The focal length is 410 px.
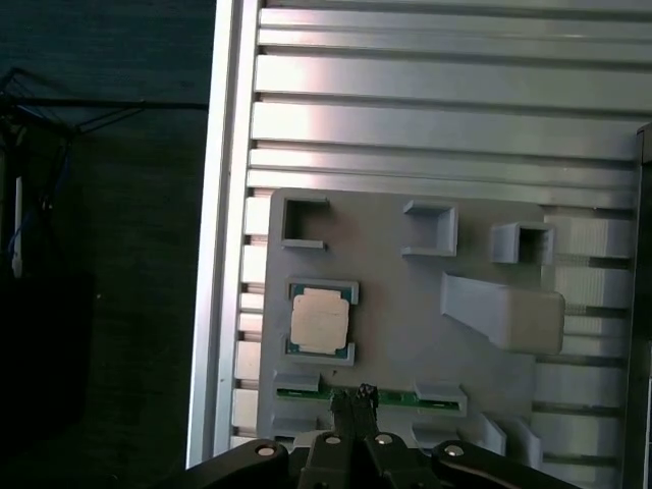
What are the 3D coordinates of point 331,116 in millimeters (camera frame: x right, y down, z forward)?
(6, -110, 332)

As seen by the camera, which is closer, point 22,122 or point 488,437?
point 488,437

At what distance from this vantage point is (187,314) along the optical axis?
116.8cm

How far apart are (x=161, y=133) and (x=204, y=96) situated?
169 millimetres

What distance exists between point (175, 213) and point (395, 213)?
994 millimetres

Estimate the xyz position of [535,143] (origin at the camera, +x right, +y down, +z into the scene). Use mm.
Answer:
(170, -86, 323)

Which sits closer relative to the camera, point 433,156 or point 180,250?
point 433,156

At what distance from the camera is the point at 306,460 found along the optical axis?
10.9cm

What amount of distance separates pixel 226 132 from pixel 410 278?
193mm

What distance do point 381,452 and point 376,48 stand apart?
31.5 centimetres

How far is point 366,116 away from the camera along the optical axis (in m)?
0.33

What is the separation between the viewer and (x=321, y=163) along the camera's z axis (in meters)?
0.33

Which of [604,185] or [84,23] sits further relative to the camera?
[84,23]

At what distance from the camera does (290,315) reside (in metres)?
0.32

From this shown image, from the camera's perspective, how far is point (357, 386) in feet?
1.06

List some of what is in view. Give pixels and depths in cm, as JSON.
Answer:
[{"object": "wedge block", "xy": [504, 310], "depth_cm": 18.3}, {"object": "green memory stick", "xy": [392, 398], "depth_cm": 30.8}, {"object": "pale square", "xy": [320, 318], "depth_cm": 31.0}]

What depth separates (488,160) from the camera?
326 millimetres

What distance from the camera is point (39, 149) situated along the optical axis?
1.15 m
